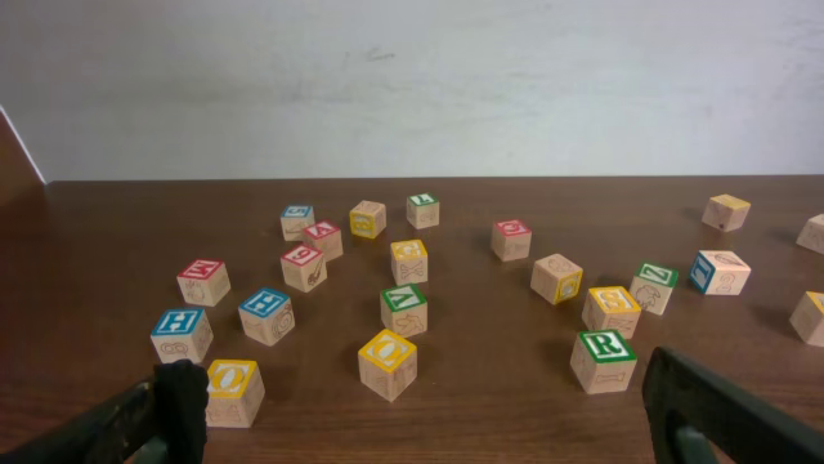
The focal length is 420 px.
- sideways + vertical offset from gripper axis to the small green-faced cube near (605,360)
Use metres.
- Right by 0.131 m / down by 0.129 m.
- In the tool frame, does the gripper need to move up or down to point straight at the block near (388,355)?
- Down.
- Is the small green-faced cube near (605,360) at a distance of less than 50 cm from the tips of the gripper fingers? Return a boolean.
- True
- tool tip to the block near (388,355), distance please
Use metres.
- About 0.200 m.
